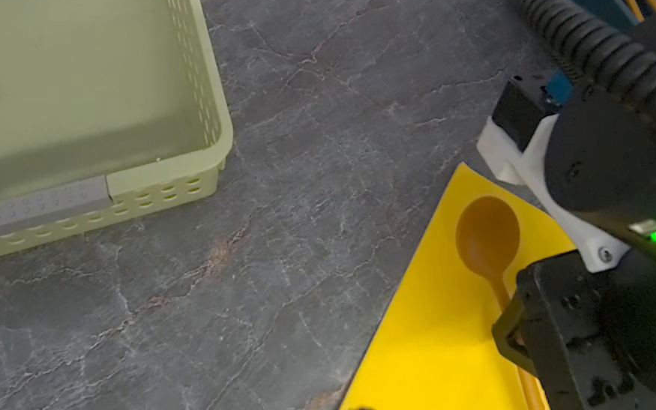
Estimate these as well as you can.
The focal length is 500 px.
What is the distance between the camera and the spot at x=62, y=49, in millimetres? About 331 mm.
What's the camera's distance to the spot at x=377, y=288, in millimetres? About 330 mm.
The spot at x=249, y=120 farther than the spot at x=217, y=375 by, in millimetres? About 51 mm.
